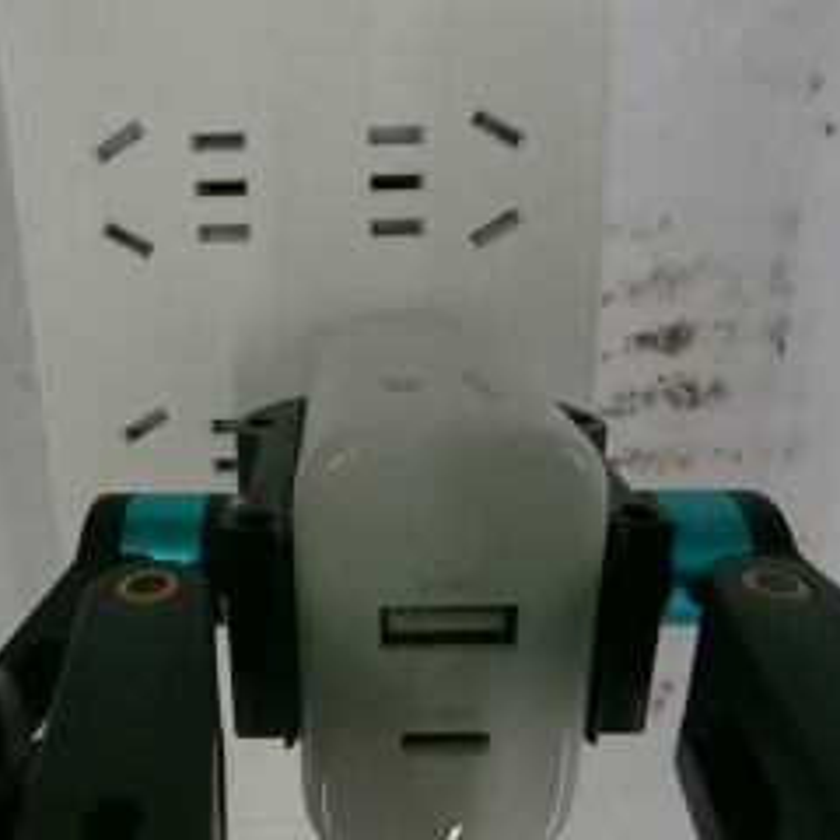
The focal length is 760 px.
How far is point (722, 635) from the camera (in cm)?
6.8
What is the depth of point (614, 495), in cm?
8.4
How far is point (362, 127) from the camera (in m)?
0.11
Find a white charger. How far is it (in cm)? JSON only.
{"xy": [453, 491], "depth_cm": 7.2}
